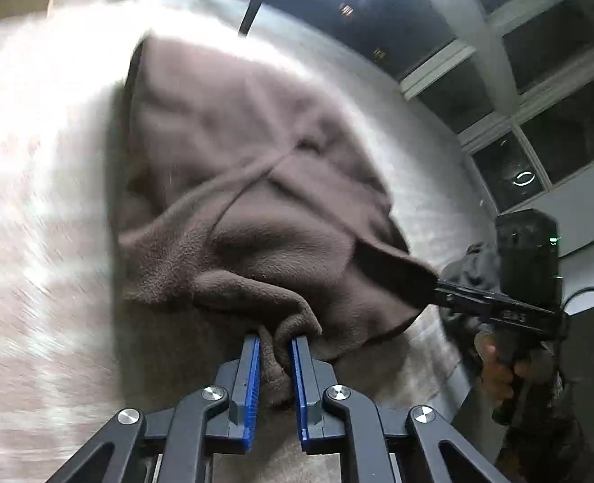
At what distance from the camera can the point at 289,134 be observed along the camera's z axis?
17.9cm

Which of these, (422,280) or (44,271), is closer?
(44,271)

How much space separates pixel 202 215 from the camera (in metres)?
0.116

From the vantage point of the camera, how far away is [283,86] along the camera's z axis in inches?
7.70

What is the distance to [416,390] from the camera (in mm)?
240

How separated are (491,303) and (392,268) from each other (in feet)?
0.282

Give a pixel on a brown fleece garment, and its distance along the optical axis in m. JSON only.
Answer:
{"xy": [263, 213], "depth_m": 0.133}

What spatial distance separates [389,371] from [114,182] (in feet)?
0.883

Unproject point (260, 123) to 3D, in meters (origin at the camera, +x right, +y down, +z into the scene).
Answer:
(-0.022, -0.075, 0.164)

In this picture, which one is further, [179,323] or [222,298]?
[179,323]

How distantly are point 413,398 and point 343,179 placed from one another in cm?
22.3

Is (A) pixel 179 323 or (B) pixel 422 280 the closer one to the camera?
(A) pixel 179 323

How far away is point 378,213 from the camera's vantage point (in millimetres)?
199

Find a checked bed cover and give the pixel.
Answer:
[11,231]

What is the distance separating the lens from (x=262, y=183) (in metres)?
0.148

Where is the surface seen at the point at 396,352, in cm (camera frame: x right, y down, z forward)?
(9.9, 10.6, 24.2)

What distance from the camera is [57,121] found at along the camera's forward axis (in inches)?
5.13

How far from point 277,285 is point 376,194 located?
12.7 cm

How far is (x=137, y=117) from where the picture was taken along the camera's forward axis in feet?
0.415
